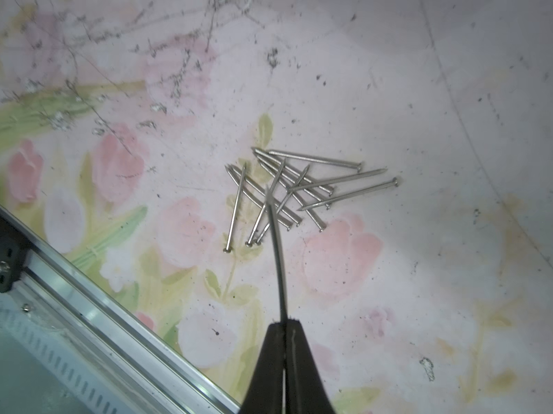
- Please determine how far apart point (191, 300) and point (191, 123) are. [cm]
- approx. 15.3cm
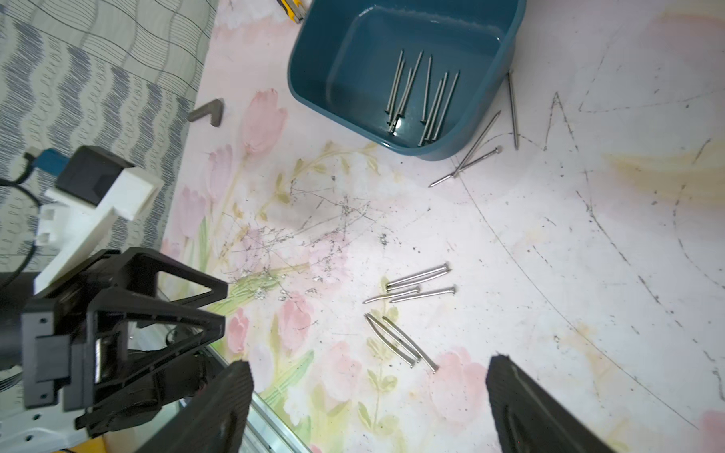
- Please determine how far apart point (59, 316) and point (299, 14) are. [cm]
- approx. 43.9cm
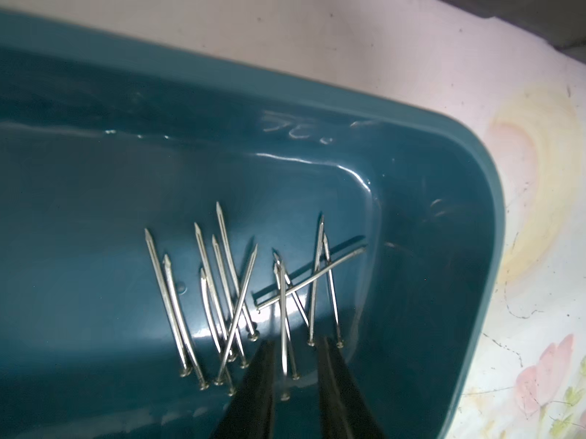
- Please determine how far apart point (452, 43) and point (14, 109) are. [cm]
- approx. 20.0cm
